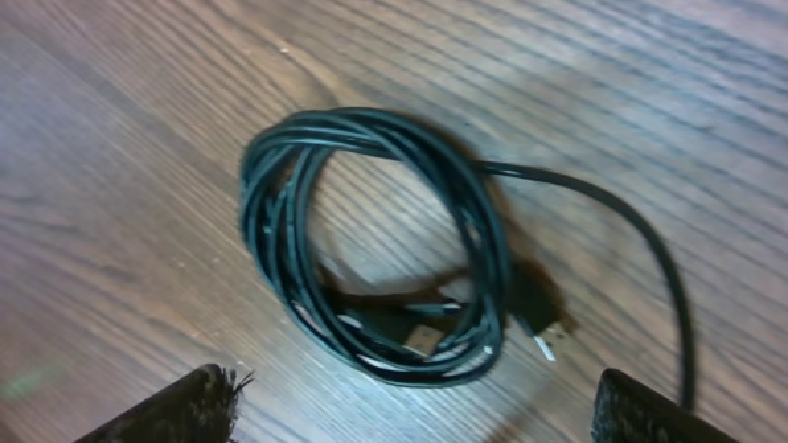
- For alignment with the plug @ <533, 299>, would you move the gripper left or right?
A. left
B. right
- B
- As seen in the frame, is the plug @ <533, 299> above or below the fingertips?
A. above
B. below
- A
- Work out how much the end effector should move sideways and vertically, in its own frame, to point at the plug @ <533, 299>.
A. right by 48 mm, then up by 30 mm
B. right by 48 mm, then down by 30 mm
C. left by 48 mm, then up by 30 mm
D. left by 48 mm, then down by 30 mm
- B
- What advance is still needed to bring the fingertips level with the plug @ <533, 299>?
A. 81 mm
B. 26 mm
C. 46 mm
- A
